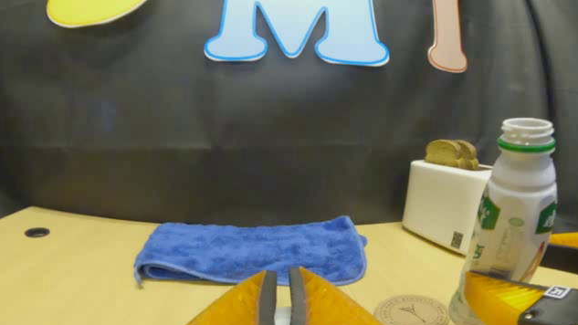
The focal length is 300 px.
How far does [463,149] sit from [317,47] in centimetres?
38.3

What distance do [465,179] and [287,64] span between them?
0.43m

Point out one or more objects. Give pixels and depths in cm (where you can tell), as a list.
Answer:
- round coaster (411, 315): 29.4 cm
- wooden table (11, 293)
- bottle (514, 212): 14.0 cm
- folded blue towel (250, 251): 43.7 cm

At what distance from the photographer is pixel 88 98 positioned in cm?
49.6

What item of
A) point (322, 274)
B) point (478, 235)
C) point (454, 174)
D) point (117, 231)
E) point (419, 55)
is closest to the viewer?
point (478, 235)

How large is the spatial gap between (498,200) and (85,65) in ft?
2.35

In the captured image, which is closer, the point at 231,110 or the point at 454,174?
the point at 454,174

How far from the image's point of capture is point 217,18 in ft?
1.75

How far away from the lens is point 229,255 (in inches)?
16.82

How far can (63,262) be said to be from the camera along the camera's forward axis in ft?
1.13

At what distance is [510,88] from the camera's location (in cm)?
64.8

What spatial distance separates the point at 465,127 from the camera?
2.168 feet

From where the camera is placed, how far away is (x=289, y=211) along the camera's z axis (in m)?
0.61

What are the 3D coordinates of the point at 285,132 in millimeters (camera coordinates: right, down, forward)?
(-7, -68, 580)

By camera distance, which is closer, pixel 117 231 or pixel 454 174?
pixel 454 174

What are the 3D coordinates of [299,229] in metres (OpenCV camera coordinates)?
(0.019, 0.143, 0.528)

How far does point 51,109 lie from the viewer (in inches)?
18.63

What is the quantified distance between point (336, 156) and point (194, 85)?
34.0 centimetres
